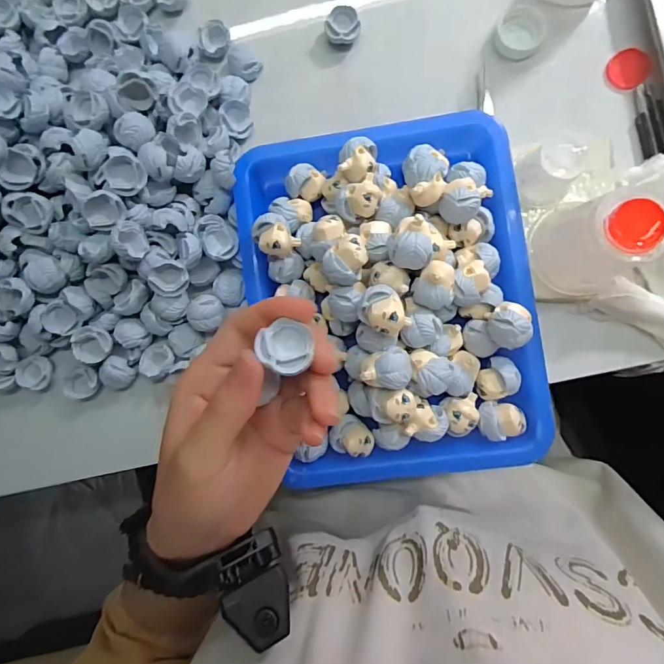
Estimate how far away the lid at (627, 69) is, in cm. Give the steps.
Edges: (604, 70), (651, 70)
Physical size ≈ 3.1 cm
Apparent size = 651 - 604 = 47 px
Focal length ≈ 430 px
Depth = focal length · physical size / apparent size = 430 · 3.1 / 47 = 28.4 cm
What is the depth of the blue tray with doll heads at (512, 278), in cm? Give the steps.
Edges: (370, 126), (427, 475)
Physical size ≈ 21.4 cm
Apparent size = √((427 - 370)² + (475 - 126)²) = 354 px
Depth = focal length · physical size / apparent size = 430 · 21.4 / 354 = 26.0 cm
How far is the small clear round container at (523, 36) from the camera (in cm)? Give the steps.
Edges: (519, 4), (519, 61)
Physical size ≈ 3.8 cm
Apparent size = 61 - 4 = 57 px
Depth = focal length · physical size / apparent size = 430 · 3.8 / 57 = 28.7 cm
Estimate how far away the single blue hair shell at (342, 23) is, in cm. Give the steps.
Edges: (342, 4), (342, 45)
Physical size ≈ 2.8 cm
Apparent size = 45 - 4 = 41 px
Depth = focal length · physical size / apparent size = 430 · 2.8 / 41 = 29.4 cm
